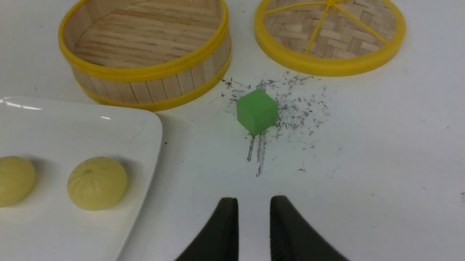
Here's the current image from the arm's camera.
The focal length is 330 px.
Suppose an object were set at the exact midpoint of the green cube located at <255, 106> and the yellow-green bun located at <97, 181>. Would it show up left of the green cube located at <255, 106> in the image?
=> Yes.
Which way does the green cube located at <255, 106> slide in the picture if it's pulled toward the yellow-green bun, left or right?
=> Left.
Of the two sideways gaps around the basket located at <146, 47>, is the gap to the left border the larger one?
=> No.
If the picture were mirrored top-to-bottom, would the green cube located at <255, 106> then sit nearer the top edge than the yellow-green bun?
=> No.
